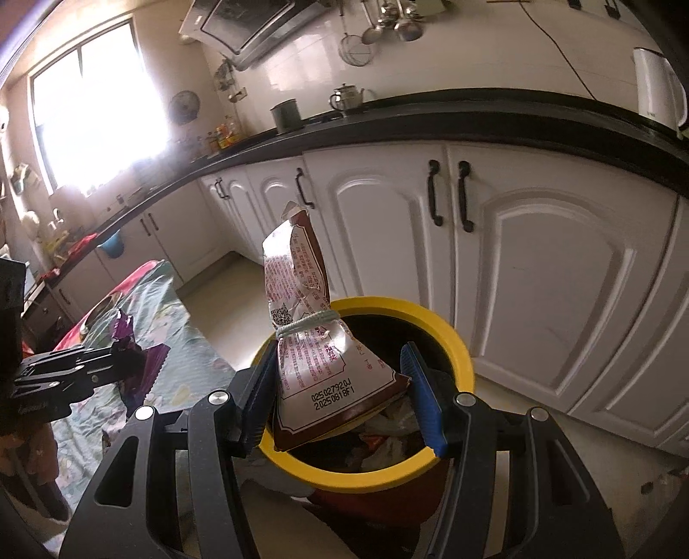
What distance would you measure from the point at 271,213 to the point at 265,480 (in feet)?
2.968

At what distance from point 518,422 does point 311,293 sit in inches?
3.95

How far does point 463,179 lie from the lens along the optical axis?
0.360 meters

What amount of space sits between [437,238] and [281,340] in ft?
1.482

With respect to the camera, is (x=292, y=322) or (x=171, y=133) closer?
(x=292, y=322)

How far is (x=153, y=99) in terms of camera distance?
133.5 cm

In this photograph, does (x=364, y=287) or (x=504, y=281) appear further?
(x=364, y=287)

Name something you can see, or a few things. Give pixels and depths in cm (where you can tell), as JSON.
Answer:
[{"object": "purple bag", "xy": [149, 366]}, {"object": "red-and-white snack bag", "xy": [310, 344], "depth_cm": 10.6}]

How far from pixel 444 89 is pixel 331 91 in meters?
0.584

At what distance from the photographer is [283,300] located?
5.05 inches

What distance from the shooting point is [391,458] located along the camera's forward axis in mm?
334

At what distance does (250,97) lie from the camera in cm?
145.5

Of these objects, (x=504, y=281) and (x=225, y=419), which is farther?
(x=504, y=281)

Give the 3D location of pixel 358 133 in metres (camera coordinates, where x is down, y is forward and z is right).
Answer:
(-0.283, 0.444, 0.030)

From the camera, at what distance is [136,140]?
4.567 ft

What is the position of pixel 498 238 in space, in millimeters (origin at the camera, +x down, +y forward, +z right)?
(-75, 390, 265)

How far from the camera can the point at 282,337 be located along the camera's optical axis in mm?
115

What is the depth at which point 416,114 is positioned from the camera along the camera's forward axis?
33.5 centimetres
